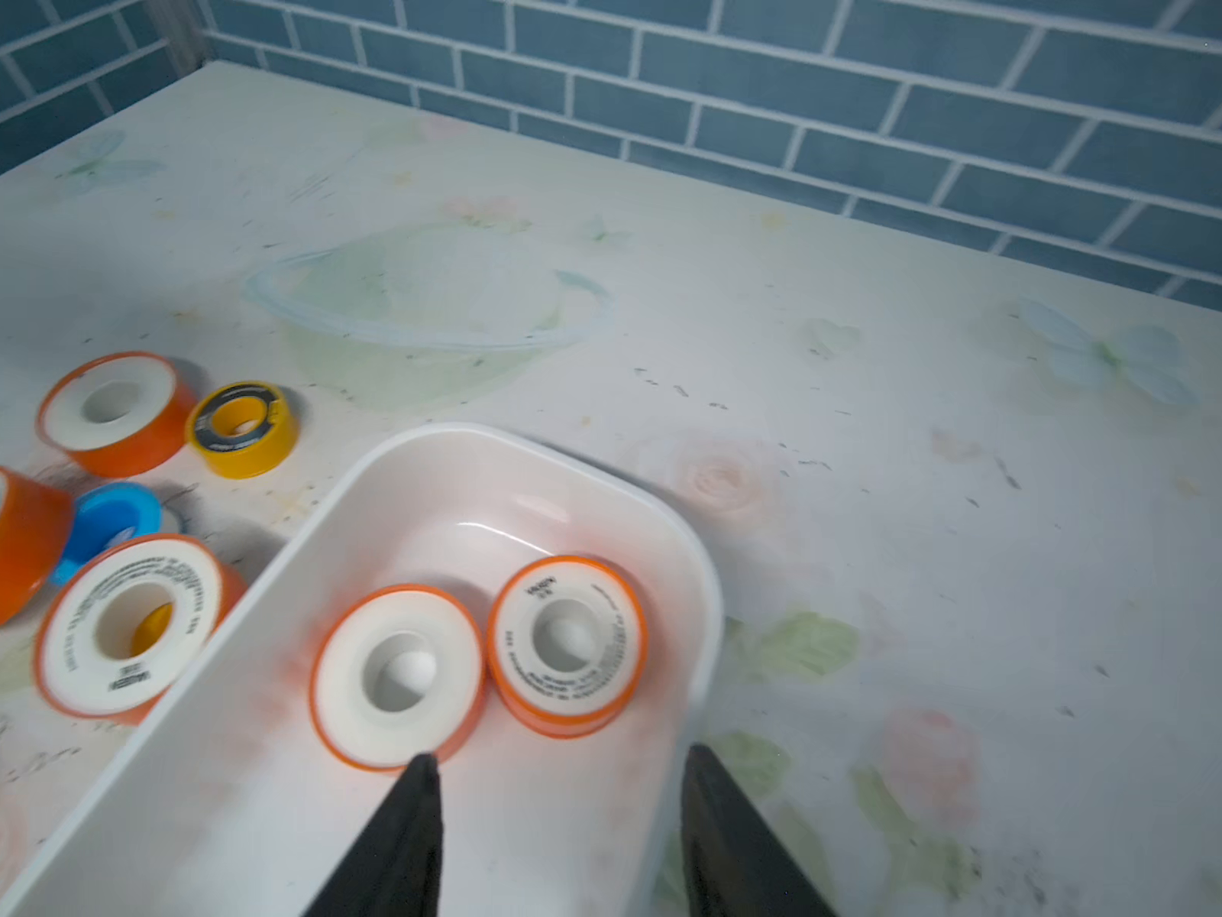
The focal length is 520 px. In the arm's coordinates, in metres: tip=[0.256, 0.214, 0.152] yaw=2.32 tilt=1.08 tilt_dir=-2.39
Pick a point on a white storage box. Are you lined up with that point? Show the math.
White storage box: at (218, 823)
Spot straight below the gripper: (555, 825)
Offset right in the picture ≈ -0.136 m
Offset up in the picture ≈ -0.001 m
Picture right, in the arm's axes = (cos(yaw), sin(yaw)) = (cos(2.32), sin(2.32)) = (-0.681, 0.732)
Picture up, in the arm's axes = (-sin(yaw), cos(yaw)) = (-0.732, -0.681)
Move = offset right × picture right + offset up × picture up = -0.136 × (-0.681, 0.732) + (-0.001) × (-0.732, -0.681) = (0.093, -0.099) m
Target = tip + move = (0.256, 0.214) + (0.093, -0.099) = (0.349, 0.115) m
Length of the move = √(0.093² + (-0.099)²) = 0.136 m
Lined up (within 0.02 m)? 0.136 ≥ 0.02, so no
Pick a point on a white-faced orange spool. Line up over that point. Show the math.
White-faced orange spool: at (569, 628)
Spot straight below the gripper: (555, 825)
Offset right in the picture ≈ 0.007 m
Offset up in the picture ≈ 0.073 m
Picture right, in the arm's axes = (cos(yaw), sin(yaw)) = (cos(2.32), sin(2.32)) = (-0.681, 0.732)
Picture up, in the arm's axes = (-sin(yaw), cos(yaw)) = (-0.732, -0.681)
Move = offset right × picture right + offset up × picture up = 0.007 × (-0.681, 0.732) + 0.073 × (-0.732, -0.681) = (-0.058, -0.045) m
Target = tip + move = (0.256, 0.214) + (-0.058, -0.045) = (0.198, 0.169) m
Length of the move = √((-0.058)² + (-0.045)²) = 0.073 m
Already lined up (within 0.02 m)? 0.073 ≥ 0.02, so no
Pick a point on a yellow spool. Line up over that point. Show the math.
Yellow spool: at (244, 425)
Spot straight below the gripper: (555, 825)
Offset right in the picture ≈ -0.195 m
Offset up in the picture ≈ 0.195 m
Picture right, in the arm's axes = (cos(yaw), sin(yaw)) = (cos(2.32), sin(2.32)) = (-0.681, 0.732)
Picture up, in the arm's axes = (-sin(yaw), cos(yaw)) = (-0.732, -0.681)
Move = offset right × picture right + offset up × picture up = -0.195 × (-0.681, 0.732) + 0.195 × (-0.732, -0.681) = (-0.010, -0.276) m
Target = tip + move = (0.256, 0.214) + (-0.010, -0.276) = (0.246, -0.062) m
Length of the move = √((-0.010)² + (-0.276)²) = 0.276 m
Already lined up (within 0.02 m)? 0.276 ≥ 0.02, so no
